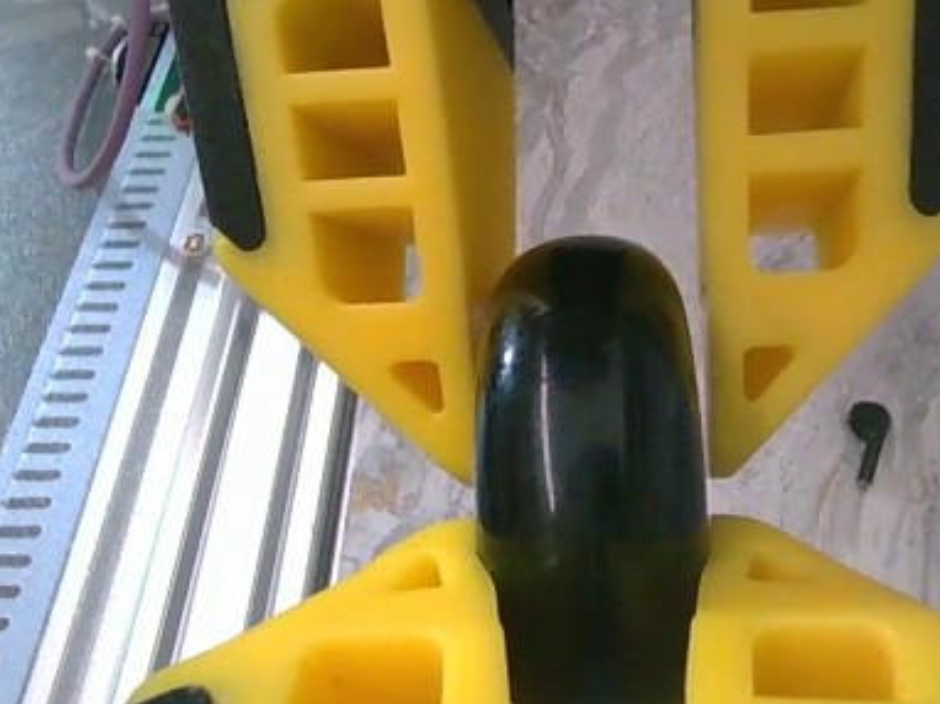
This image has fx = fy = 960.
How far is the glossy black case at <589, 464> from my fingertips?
23 millimeters

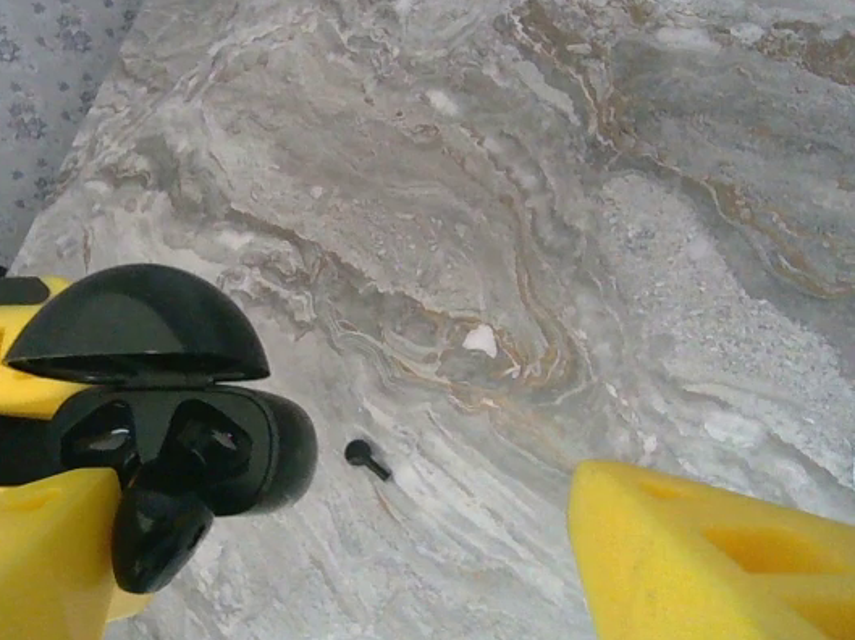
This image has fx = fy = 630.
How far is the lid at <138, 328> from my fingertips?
39 millimeters

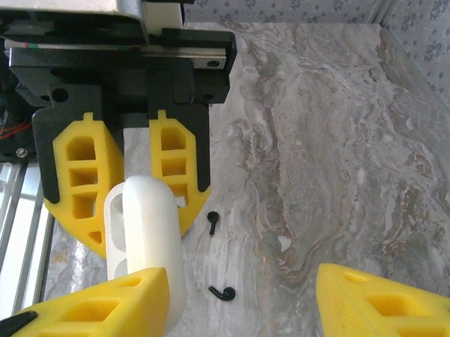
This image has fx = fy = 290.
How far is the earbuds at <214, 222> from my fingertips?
301 millimeters

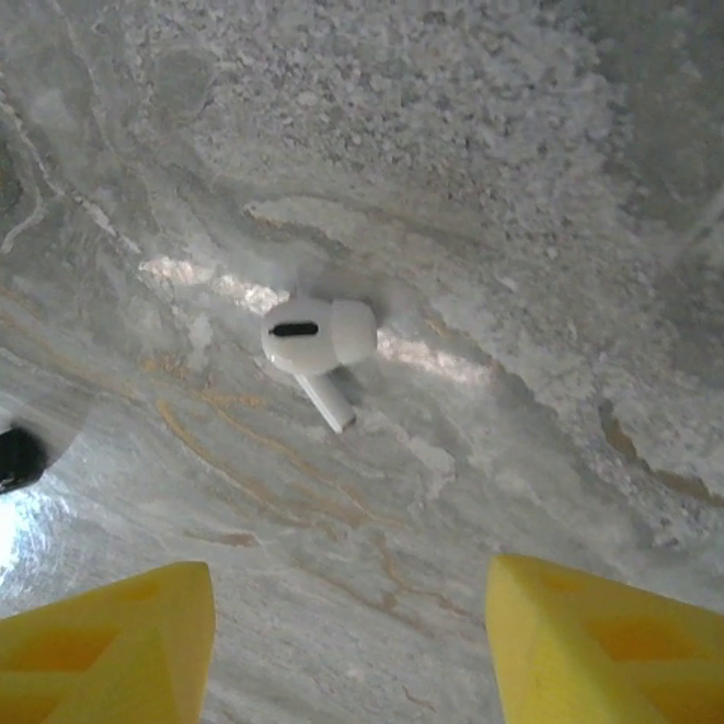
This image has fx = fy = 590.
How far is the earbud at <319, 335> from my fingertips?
45 millimeters

